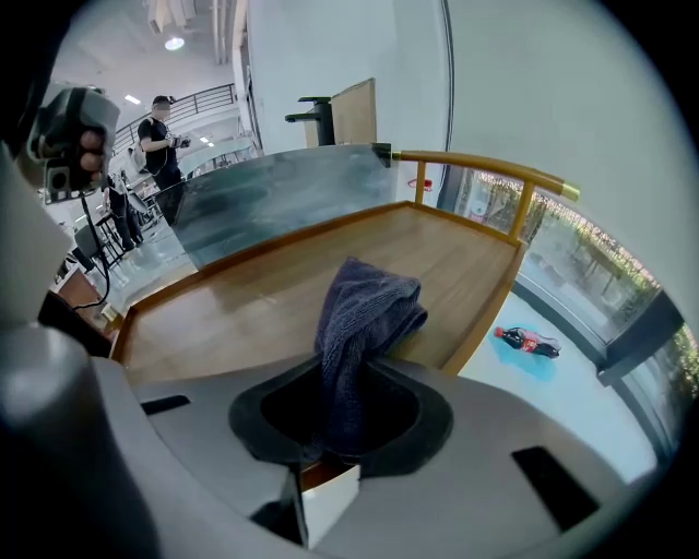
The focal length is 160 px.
depth at the dark cloth ... 100 millimetres.
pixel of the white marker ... No white marker visible.
pixel [397, 227] range from camera ... 299 millimetres.
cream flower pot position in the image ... Not in this picture.
